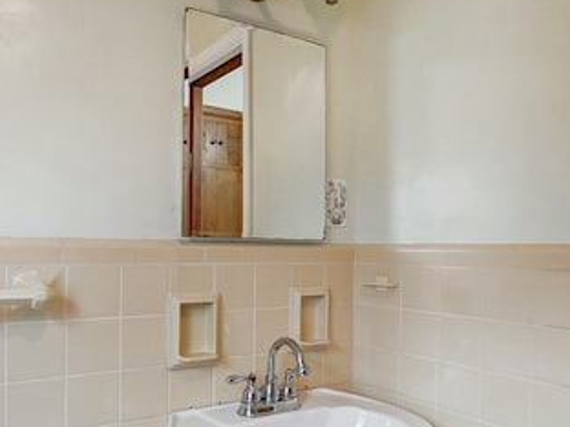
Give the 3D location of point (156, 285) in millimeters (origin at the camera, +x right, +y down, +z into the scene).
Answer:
(-290, 163, 1079)

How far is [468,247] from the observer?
1.12 metres

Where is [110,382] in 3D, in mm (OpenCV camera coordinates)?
(-372, 360, 1006)

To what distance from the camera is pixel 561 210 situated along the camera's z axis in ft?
3.22

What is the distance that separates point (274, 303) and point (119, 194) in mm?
471

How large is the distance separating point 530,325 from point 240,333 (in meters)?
0.63

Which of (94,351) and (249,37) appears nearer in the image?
(94,351)

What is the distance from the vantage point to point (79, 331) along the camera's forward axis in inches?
38.5

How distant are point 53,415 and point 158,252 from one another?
0.39 metres

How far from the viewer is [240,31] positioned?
49.7 inches

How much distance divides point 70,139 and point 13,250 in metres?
0.26

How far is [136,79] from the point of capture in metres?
1.11

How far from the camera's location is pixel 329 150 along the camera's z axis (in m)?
1.40

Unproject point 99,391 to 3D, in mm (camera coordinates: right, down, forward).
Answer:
(-390, 375, 992)

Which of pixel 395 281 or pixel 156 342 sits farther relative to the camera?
pixel 395 281

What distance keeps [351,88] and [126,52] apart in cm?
64

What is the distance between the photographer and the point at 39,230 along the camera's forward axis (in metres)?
0.97

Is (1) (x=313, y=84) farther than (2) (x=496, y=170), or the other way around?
(1) (x=313, y=84)

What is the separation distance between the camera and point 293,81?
1349mm

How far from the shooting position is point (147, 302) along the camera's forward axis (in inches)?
41.8

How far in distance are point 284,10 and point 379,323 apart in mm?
876
